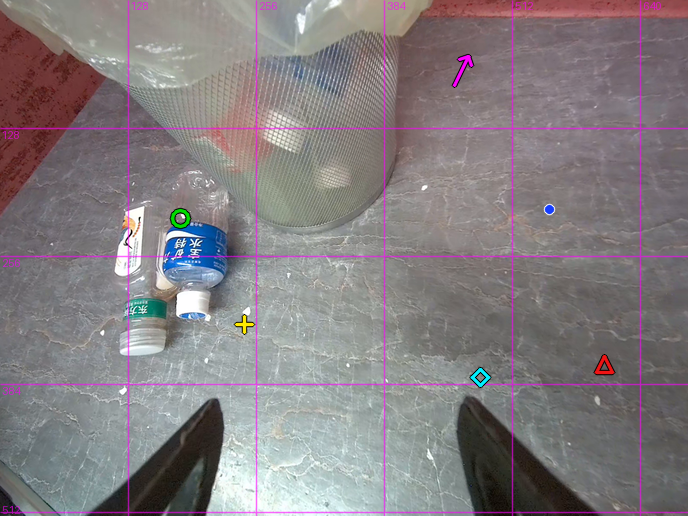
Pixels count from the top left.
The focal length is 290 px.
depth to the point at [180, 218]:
0.368 m
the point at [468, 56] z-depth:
0.394 m
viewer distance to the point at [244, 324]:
0.319 m
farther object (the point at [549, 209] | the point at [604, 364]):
the point at [549, 209]
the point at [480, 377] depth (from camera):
0.261 m
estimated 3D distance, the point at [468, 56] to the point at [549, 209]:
0.234 m
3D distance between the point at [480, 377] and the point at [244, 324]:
0.238 m
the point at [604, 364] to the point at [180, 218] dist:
0.461 m
